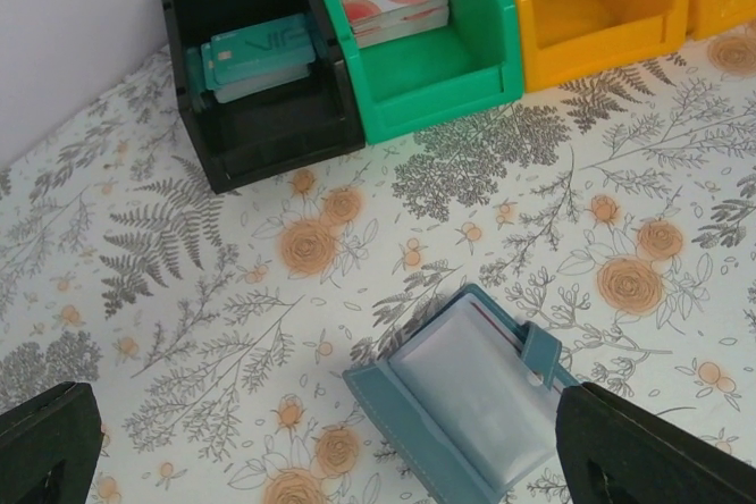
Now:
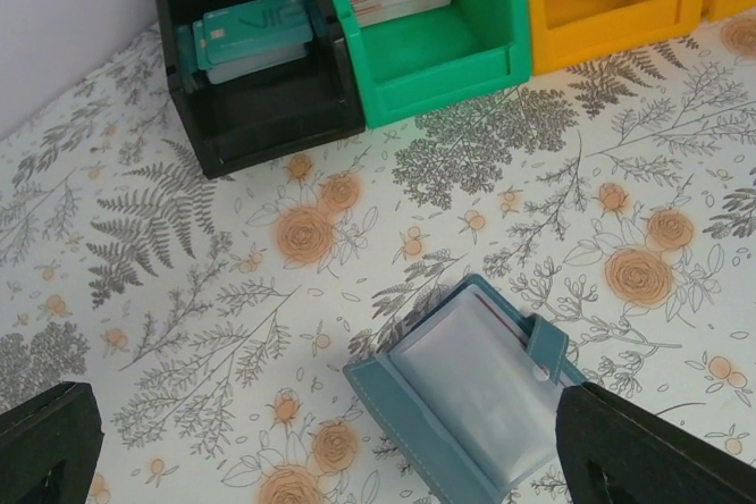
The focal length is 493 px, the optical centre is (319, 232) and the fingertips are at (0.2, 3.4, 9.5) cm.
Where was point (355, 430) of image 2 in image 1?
[357, 434]
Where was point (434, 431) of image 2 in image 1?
[432, 435]
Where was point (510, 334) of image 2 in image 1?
[505, 341]
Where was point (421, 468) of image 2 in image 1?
[419, 471]
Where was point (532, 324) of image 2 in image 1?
[527, 331]
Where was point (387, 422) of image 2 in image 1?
[385, 425]
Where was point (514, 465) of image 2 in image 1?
[510, 468]
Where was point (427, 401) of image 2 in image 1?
[425, 405]
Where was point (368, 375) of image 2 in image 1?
[367, 380]
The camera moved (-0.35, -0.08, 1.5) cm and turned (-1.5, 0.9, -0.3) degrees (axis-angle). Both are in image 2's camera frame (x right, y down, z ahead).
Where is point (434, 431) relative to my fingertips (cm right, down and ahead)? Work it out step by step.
Match in image 1: (432, 435)
Lens distortion: small
Corrected for the turn = (432, 435) rotated by (1.5, -0.9, 0.3) degrees = (422, 420)
Shift in x = 422 - 434 = -12 px
Pixels from centre = 422 - 319 = 103 px
Depth = (focal length × move right - pixels from centre × move ahead) / shift = (493 × (-0.35) - 103 × 1.5) / (-12) = (-172.55 - 154.5) / (-12) = -327.05 / (-12) = 27.3 cm
Right of the camera = (x - centre x) × depth / focal length = (434 - 319) × 27.3 / 493 = 6.4 cm
Down from the camera = (y - centre y) × depth / focal length = (431 - 232) × 27.3 / 493 = 11.0 cm
Offset = (right, down, depth) - fingertips = (6.4, 11.0, 27.3) - (0.2, 3.4, 9.5) = (6.2, 7.6, 17.8) cm
Is that point where the fingertips would close? no
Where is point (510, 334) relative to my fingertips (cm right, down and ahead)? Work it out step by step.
Match in image 1: (505, 341)
Lens distortion: small
Corrected for the turn = (505, 341) rotated by (1.5, -0.9, 0.3) degrees = (495, 328)
Shift in x = 495 - 510 = -15 px
Pixels from centre = 495 - 319 = 176 px
Depth = (focal length × move right - pixels from centre × move ahead) / shift = (493 × (-0.35) - 176 × 1.5) / (-15) = (-172.55 - 264) / (-15) = -436.55 / (-15) = 29.1 cm
Right of the camera = (x - centre x) × depth / focal length = (510 - 319) × 29.1 / 493 = 11.3 cm
Down from the camera = (y - centre y) × depth / focal length = (334 - 232) × 29.1 / 493 = 6.0 cm
Offset = (right, down, depth) - fingertips = (11.3, 6.0, 29.1) - (0.2, 3.4, 9.5) = (11.1, 2.6, 19.6) cm
Is that point where the fingertips would close? no
